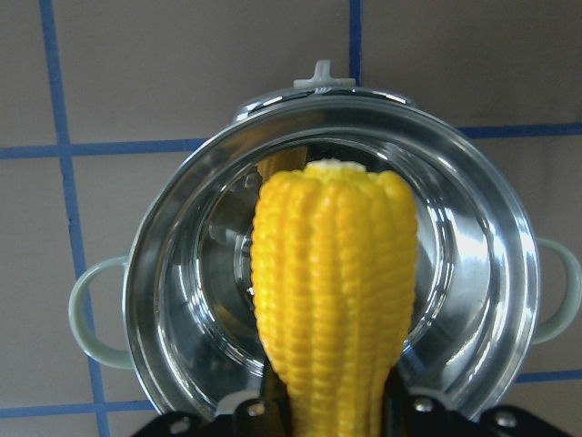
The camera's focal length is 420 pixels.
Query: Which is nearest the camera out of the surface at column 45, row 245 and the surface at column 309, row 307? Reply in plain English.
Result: The surface at column 309, row 307 is the nearer one.
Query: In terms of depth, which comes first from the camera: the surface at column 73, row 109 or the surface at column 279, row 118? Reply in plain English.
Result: The surface at column 279, row 118, I think.
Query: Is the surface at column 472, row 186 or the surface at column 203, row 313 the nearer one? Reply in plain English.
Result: The surface at column 472, row 186, I think.
